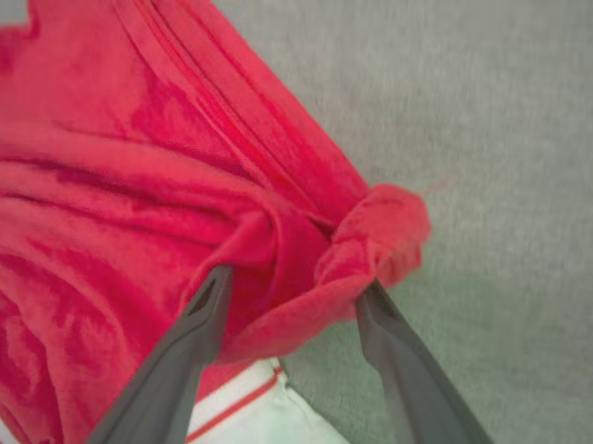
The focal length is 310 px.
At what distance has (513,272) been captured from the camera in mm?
132

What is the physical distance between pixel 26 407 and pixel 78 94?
0.580ft

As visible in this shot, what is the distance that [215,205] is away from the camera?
5.72 inches

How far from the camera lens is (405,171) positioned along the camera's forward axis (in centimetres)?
14.3

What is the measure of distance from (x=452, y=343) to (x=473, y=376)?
1.5 centimetres

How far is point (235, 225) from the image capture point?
141mm

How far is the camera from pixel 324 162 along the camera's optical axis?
5.75 inches

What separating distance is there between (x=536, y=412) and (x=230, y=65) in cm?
21.3

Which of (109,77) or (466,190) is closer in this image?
(466,190)

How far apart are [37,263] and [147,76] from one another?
0.394 feet

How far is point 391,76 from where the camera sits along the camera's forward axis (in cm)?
15.1

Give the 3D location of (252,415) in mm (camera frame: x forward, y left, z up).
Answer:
(139, 20, -88)

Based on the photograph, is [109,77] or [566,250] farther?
[109,77]

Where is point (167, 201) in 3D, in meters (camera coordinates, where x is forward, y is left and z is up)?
(0.153, 0.065, 0.010)

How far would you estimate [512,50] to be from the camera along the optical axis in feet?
0.48

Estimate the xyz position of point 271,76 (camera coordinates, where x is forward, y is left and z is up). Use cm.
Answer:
(15.9, 1.3, 7.6)

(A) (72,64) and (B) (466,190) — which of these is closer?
(B) (466,190)

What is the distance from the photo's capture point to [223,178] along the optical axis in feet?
0.47

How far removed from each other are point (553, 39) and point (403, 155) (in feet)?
0.31

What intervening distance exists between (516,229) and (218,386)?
14.8cm

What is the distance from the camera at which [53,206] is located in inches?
6.35
